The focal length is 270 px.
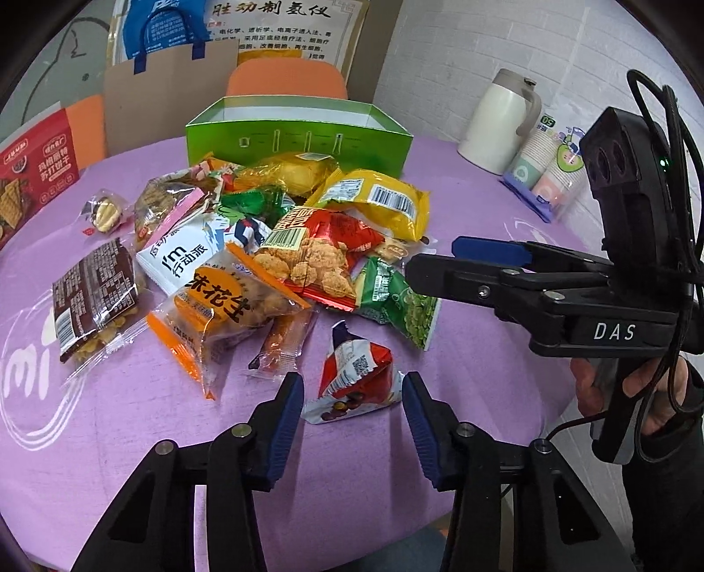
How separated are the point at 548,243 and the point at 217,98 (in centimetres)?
90.2

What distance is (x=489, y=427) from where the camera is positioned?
153 millimetres

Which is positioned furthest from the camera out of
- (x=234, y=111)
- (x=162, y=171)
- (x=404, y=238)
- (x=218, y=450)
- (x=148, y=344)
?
(x=234, y=111)

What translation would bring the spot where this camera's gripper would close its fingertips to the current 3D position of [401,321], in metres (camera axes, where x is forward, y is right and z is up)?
(0.031, 0.029, 0.028)

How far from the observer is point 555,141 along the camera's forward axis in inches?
13.42

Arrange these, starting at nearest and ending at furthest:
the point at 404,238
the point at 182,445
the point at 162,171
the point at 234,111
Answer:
the point at 182,445 → the point at 404,238 → the point at 162,171 → the point at 234,111

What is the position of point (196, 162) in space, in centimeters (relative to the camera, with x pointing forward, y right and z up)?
(25.3, -18.9, 17.8)

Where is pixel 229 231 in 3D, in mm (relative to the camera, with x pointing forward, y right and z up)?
(172, -88, 55)

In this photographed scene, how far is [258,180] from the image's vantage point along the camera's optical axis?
0.209 meters

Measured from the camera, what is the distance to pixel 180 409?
121 mm

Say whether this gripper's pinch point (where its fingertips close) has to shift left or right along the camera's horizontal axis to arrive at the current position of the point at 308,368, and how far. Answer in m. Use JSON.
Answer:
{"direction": "left", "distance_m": 0.026}

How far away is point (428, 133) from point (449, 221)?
65.6 centimetres

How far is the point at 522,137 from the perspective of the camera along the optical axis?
401 mm

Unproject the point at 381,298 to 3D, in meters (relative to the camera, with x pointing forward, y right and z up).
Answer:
(0.165, 0.017, 0.007)

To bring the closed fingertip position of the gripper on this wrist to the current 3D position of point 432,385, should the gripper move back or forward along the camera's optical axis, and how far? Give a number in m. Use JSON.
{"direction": "forward", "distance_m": 0.035}

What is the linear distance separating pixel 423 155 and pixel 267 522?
56.4 cm

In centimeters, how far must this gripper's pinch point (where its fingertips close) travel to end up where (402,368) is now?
5.0

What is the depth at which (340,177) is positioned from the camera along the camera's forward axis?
0.805 ft

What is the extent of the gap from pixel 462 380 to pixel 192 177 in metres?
0.278

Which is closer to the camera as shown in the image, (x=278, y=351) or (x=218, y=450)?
(x=218, y=450)

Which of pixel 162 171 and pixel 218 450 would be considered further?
pixel 162 171

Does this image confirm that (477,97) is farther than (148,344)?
Yes

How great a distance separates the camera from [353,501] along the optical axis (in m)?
0.114

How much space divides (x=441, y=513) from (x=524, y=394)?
113 millimetres

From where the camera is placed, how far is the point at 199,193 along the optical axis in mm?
172

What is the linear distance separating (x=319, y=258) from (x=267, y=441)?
112mm

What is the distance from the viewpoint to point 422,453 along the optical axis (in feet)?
0.271
